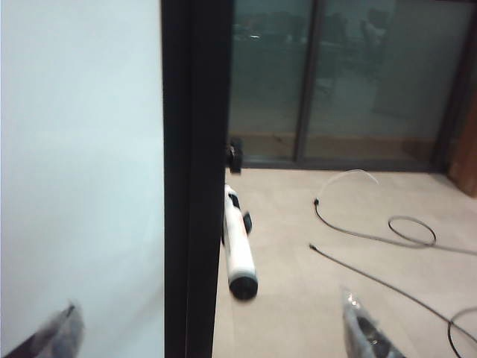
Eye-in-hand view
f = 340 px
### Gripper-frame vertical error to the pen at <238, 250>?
down by 5.4 cm

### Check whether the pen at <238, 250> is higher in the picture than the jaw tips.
yes

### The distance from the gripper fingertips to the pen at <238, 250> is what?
9.7 cm

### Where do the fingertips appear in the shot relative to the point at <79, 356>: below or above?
above

